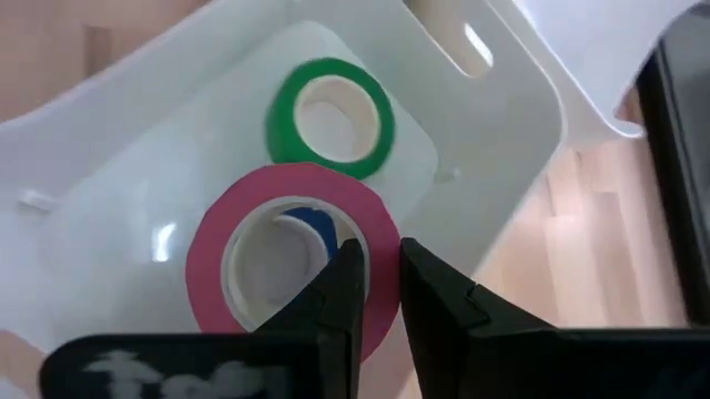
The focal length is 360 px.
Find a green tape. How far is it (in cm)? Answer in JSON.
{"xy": [290, 150], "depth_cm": 17.2}
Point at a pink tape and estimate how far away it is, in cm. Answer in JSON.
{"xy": [296, 178], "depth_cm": 11.5}
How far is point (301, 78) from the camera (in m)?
0.179
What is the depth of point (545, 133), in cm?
16.7
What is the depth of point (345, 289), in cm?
7.3
